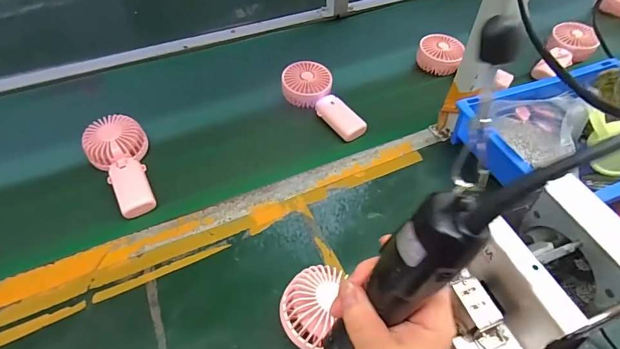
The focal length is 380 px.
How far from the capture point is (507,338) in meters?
0.338

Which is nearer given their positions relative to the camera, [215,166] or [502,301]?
[502,301]

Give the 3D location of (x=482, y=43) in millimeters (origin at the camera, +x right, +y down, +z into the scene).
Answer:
(232, -177, 508)

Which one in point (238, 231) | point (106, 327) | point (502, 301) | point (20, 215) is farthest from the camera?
point (20, 215)

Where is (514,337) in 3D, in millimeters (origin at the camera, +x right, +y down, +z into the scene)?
(184, 146, 339)

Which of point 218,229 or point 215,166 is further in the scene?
point 215,166

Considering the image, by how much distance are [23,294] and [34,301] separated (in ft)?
0.058

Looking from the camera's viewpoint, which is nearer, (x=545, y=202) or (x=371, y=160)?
(x=545, y=202)

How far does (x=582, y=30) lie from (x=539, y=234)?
55.7 cm

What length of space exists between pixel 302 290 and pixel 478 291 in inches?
6.65

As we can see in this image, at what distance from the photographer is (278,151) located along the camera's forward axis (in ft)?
2.115

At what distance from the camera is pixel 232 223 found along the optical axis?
514 mm

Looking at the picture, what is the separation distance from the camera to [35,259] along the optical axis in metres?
0.557

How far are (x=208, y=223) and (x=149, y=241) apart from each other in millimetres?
78

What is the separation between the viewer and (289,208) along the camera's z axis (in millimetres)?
528

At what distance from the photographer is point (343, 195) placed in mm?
541

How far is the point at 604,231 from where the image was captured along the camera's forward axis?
33.4 cm

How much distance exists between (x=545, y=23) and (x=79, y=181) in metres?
1.176

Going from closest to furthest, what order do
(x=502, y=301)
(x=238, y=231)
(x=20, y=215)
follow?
1. (x=502, y=301)
2. (x=238, y=231)
3. (x=20, y=215)

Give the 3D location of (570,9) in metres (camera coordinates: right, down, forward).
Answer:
(0.702, -0.445, 1.019)

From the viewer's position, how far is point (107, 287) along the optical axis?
0.451m

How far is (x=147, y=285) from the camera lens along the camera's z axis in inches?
17.84

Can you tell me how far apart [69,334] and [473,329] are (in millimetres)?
422
